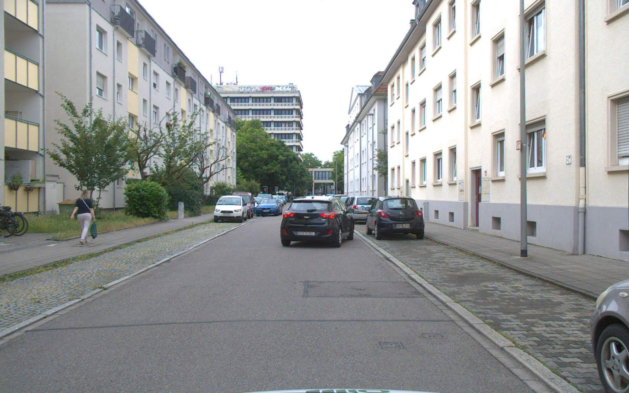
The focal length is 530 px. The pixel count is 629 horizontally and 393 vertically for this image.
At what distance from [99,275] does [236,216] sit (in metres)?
19.8

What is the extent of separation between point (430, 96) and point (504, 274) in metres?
18.1

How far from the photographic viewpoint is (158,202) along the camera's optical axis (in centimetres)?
2765

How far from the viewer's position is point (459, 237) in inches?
685

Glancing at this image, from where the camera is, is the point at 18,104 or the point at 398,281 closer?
the point at 398,281

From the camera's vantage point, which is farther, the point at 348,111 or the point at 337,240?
the point at 348,111

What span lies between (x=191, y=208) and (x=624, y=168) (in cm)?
2892

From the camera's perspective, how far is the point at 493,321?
20.9 feet

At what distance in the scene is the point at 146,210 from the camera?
1081 inches

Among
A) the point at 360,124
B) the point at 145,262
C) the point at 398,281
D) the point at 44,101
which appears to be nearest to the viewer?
the point at 398,281

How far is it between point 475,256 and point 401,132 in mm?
24469

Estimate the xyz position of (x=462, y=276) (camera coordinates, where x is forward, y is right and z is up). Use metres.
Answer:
(9.99, 2.70, -1.50)

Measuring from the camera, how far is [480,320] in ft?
21.1

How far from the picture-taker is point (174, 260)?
43.9 ft

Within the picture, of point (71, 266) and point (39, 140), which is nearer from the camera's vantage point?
point (71, 266)

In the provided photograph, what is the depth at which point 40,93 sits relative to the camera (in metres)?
25.5

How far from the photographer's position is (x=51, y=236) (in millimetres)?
18079

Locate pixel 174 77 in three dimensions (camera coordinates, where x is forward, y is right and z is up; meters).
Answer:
(50.83, -13.98, 10.57)

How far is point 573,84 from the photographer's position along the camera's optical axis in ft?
41.1

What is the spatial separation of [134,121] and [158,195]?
14.8 meters

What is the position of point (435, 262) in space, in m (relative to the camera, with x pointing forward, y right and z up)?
(11.97, 2.62, -1.49)

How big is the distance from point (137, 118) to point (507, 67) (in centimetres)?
3064

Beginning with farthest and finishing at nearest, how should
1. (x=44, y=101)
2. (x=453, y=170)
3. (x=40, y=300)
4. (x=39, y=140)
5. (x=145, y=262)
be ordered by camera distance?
1. (x=44, y=101)
2. (x=39, y=140)
3. (x=453, y=170)
4. (x=145, y=262)
5. (x=40, y=300)
